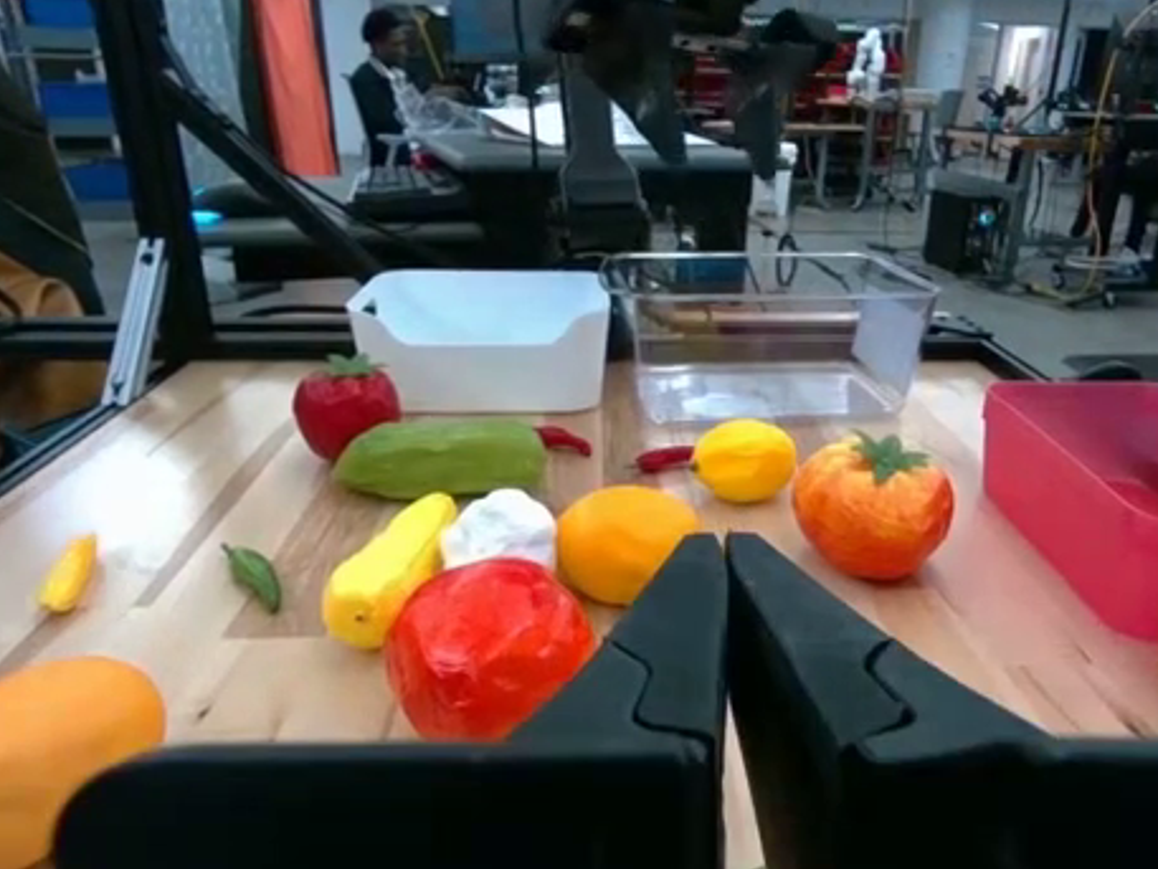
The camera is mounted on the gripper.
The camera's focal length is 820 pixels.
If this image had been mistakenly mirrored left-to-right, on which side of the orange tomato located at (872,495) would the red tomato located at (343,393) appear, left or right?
Right.
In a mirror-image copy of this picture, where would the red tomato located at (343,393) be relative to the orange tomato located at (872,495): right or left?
Right.
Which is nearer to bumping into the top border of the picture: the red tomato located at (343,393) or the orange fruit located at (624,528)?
The red tomato.
